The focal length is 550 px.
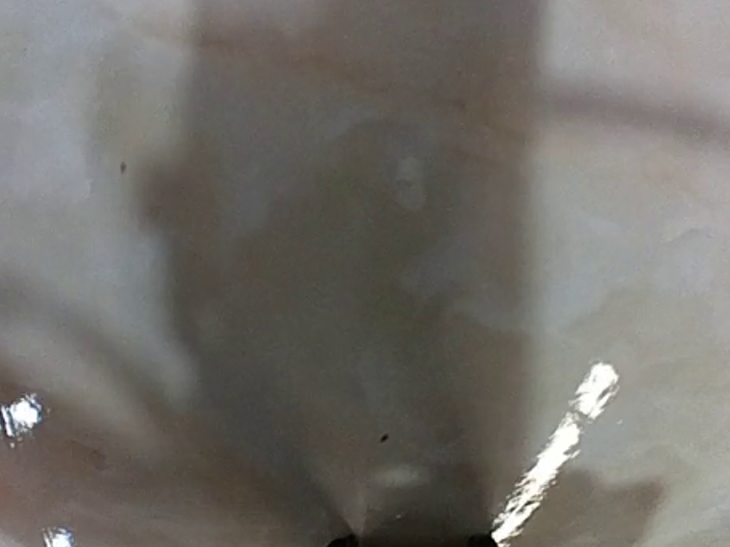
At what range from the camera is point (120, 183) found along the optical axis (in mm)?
60

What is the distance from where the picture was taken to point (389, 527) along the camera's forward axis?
88 mm

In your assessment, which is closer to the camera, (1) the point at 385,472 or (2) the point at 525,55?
(2) the point at 525,55

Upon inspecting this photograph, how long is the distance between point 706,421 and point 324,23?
0.081 metres

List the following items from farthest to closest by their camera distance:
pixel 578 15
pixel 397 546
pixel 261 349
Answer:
pixel 397 546, pixel 261 349, pixel 578 15

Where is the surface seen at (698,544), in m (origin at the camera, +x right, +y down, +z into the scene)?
(0.072, 0.059, 0.092)

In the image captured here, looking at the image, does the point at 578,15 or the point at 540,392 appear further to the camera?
the point at 540,392

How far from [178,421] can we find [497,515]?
0.055 metres

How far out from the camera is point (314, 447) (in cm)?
7.9

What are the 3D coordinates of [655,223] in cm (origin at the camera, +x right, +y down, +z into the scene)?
(3.5, -0.6, 5.9)

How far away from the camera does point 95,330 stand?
71 millimetres

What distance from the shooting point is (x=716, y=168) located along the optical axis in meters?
0.056

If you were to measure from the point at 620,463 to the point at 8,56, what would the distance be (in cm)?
10.6

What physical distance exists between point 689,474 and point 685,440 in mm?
10

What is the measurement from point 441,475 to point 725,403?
48 mm

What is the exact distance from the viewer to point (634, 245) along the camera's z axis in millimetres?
61

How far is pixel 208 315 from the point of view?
2.70 inches

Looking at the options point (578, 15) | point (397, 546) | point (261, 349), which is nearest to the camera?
point (578, 15)

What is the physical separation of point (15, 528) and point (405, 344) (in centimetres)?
10.5

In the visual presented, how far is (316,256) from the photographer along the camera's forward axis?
64 millimetres

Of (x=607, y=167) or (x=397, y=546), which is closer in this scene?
(x=607, y=167)

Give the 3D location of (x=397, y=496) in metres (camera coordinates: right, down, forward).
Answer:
(0.005, 0.036, 0.084)

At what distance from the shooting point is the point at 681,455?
7.9cm
